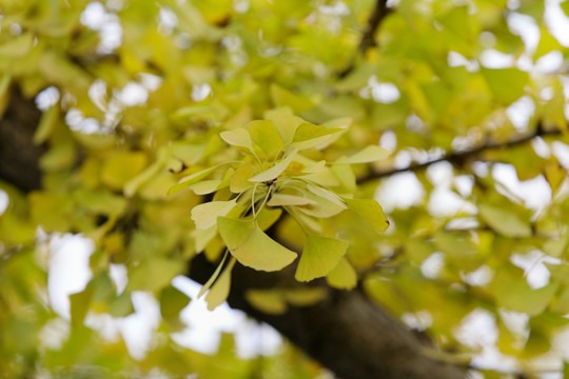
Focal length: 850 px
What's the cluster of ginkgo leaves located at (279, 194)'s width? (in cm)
Approximately 15.5cm.

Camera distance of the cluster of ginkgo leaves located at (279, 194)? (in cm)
Approximately 63.7cm.

